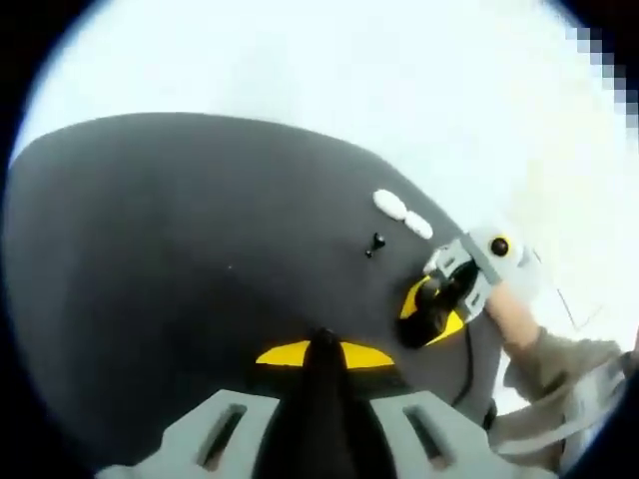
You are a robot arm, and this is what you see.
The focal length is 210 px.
**Question:** Tell me the distance between the camera and the spot at pixel x=380, y=347. Roughly is fine.
**Answer:** ~147 millimeters

**Question:** When you look at this picture and think about how far things are from the camera, which would you say is nearer, the spot at pixel x=501, y=315 or the spot at pixel x=456, y=187?
**Answer:** the spot at pixel x=501, y=315

**Question:** I'm trying to tell which is farther from the camera, the spot at pixel x=480, y=318 or the spot at pixel x=337, y=64.
**Answer:** the spot at pixel x=337, y=64

**Question:** depth check: the spot at pixel x=310, y=212 beyond the spot at pixel x=204, y=132?
**Answer:** nope

**Question:** Measure the straight-line distance from the spot at pixel x=501, y=315 to the spot at pixel x=310, y=212. Roughly is fine.
**Answer:** ~356 millimeters

